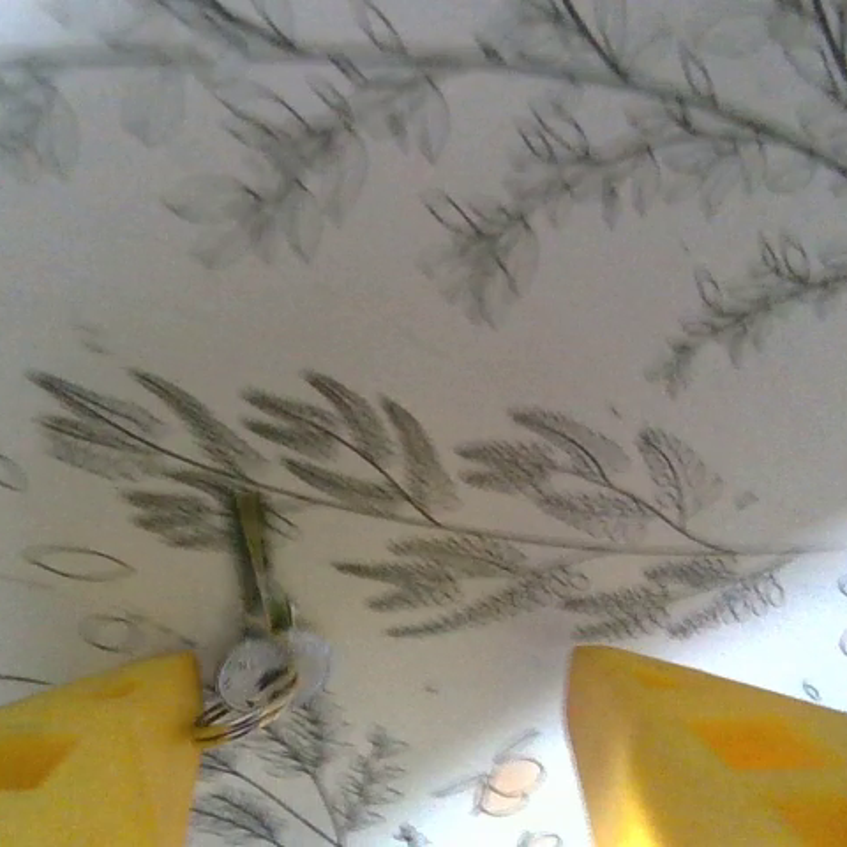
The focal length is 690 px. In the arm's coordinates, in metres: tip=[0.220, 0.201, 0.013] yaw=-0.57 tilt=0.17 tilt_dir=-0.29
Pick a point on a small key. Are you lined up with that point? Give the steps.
Small key: at (251, 562)
Where the gripper would land: (380, 664)
Offset right in the image ≈ -0.016 m
Offset up in the image ≈ 0.019 m
Image right, in the arm's axes = (cos(yaw), sin(yaw)) = (cos(-0.57), sin(-0.57)) = (0.842, -0.540)
Image up, in the arm's axes = (-sin(yaw), cos(yaw)) = (0.540, 0.842)
Move = offset right × image right + offset up × image up = -0.016 × (0.842, -0.540) + 0.019 × (0.540, 0.842) = (-0.003, 0.025) m
Target = tip + move = (0.220, 0.201) + (-0.003, 0.025) = (0.217, 0.226) m
Length of the move = √((-0.003)² + 0.025²) = 0.025 m
Lined up (within 0.02 m)? 0.025 ≥ 0.02, so no
